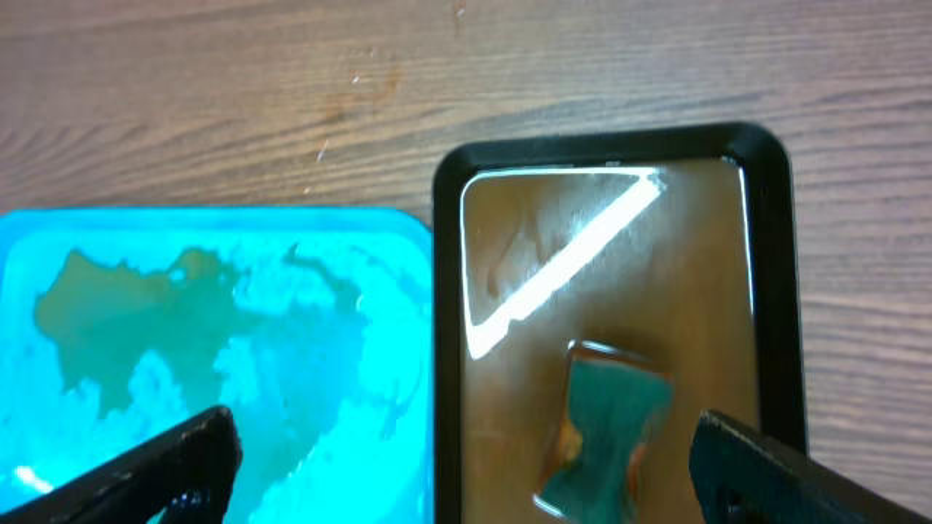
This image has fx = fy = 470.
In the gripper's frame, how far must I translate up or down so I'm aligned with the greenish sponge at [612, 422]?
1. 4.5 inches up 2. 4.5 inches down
2
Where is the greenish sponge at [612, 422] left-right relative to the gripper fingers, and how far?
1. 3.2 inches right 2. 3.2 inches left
1
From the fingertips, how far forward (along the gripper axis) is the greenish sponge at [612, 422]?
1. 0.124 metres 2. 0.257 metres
1
